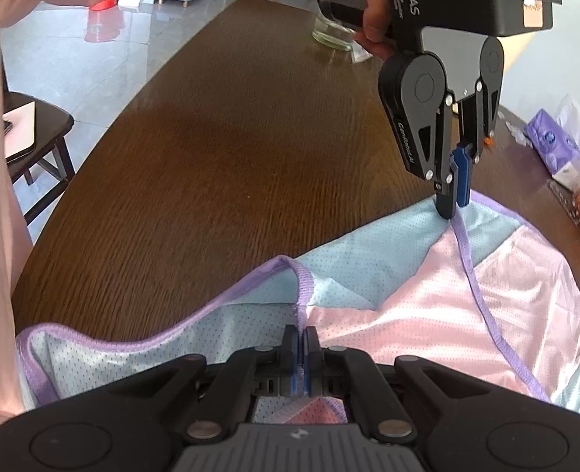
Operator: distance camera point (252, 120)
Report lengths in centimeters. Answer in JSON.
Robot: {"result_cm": 26.1}
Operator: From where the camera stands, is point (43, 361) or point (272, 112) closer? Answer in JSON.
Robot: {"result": "point (43, 361)"}
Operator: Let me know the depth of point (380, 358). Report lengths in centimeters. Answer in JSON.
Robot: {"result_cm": 17.2}
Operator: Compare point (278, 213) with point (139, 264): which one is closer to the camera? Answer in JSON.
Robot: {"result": "point (139, 264)"}
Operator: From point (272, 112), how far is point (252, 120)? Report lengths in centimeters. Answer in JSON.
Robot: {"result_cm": 2.4}
